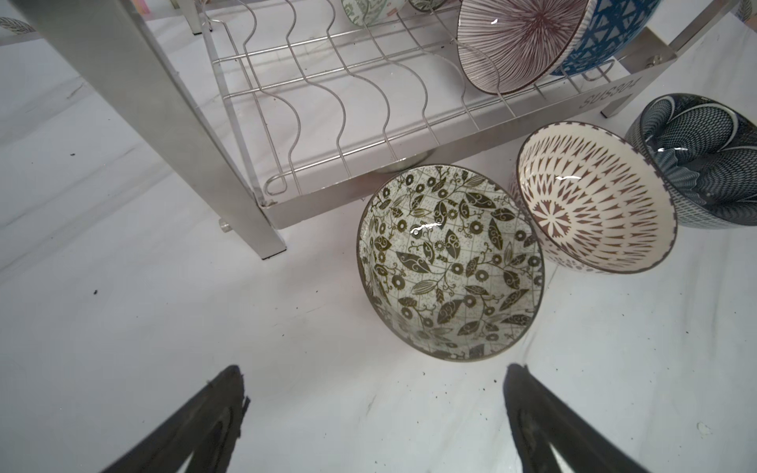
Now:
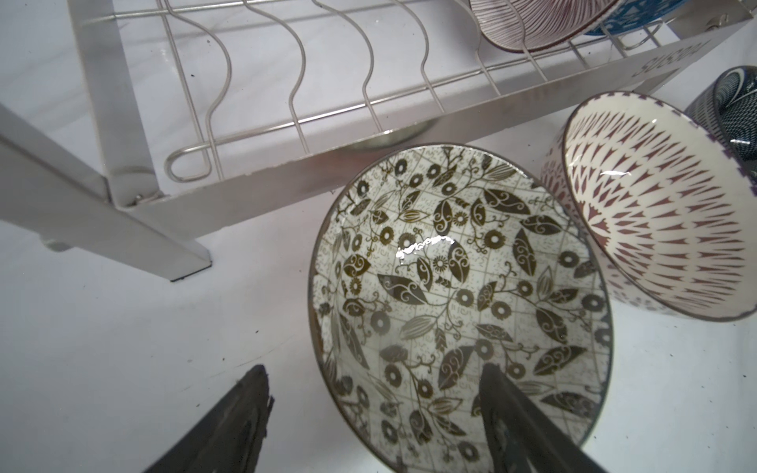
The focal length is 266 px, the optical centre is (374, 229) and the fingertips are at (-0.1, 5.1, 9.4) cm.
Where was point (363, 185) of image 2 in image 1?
[386, 191]
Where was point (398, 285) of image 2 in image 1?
[410, 260]
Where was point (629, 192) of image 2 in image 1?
[585, 192]
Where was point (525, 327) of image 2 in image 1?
[496, 284]
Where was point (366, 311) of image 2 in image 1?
[388, 274]
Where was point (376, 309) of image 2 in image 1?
[395, 273]
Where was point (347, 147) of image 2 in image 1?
[375, 171]
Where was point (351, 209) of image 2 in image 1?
[379, 205]
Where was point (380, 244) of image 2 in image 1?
[397, 232]
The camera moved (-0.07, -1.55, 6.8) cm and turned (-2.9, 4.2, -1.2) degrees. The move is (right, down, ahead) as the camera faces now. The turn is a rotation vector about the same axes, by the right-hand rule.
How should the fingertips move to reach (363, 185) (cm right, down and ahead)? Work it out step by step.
Match in image 1: (386, 191)
Lens distortion: small
Corrected for the turn = (386, 191) rotated by (2.9, -4.2, 1.2) degrees = (367, 177)
Disparity in y = 177 - 185 = -8 px, too small to triangulate
Depth by eye ≈ 11.0 cm
Right of the camera = (x - centre x) × depth / focal length = (363 - 374) × 11.0 / 266 = -0.5 cm
Down from the camera = (y - centre y) × depth / focal length = (185 - 229) × 11.0 / 266 = -1.8 cm
Offset = (right, down, depth) - fingertips = (-0.5, -1.8, 11.0) - (-0.1, 5.1, 9.4) = (-0.4, -6.9, 1.6) cm
Between the fingers? no
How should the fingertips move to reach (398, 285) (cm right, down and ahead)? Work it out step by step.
Match in image 1: (410, 260)
Lens distortion: small
Corrected for the turn = (410, 260) rotated by (2.9, -4.2, 1.2) degrees = (390, 247)
Disparity in y = 247 - 285 = -38 px
Pixels from centre = 247 - 229 = 18 px
Depth = (focal length × move down - pixels from centre × move ahead) / disparity = (266 × (-1.55) - 18 × 6.8) / (-38) = (-412.3 - 122.4) / (-38) = -534.7 / (-38) = 14.1 cm
Right of the camera ≈ 1.3 cm
Down from the camera ≈ 2.8 cm
Offset = (right, down, depth) - fingertips = (1.3, 2.8, 14.1) - (-0.1, 5.1, 9.4) = (1.4, -2.3, 4.7) cm
Between the fingers? no
